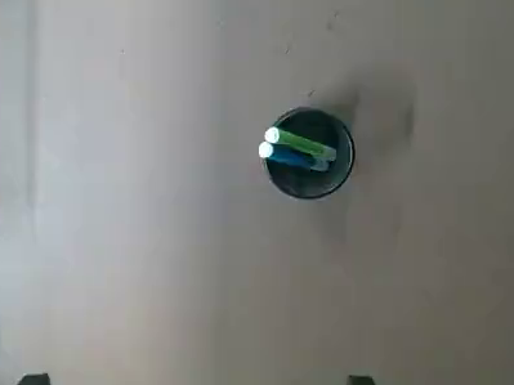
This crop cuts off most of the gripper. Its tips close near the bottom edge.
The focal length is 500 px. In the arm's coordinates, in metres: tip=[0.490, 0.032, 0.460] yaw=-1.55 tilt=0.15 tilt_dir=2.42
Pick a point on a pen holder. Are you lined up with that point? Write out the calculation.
Pen holder: at (345, 168)
Where the gripper would land: (262, 165)
Error right in the image ≈ 0.091 m
Error up in the image ≈ 0.007 m
Image right, in the arm's axes = (cos(yaw), sin(yaw)) = (cos(-1.55), sin(-1.55)) = (0.021, -1.000)
Image up, in the arm's axes = (-sin(yaw), cos(yaw)) = (1.000, 0.021)
Move = error right × image right + error up × image up = 0.091 × (0.021, -1.000) + 0.007 × (1.000, 0.021) = (0.009, -0.091) m
Goal = tip + move = (0.490, 0.032) + (0.009, -0.091) = (0.499, -0.059) m
Distance to move = √(0.009² + (-0.091)²) = 0.091 m
Lined up (within 0.02 m)? 0.091 ≥ 0.02, so no
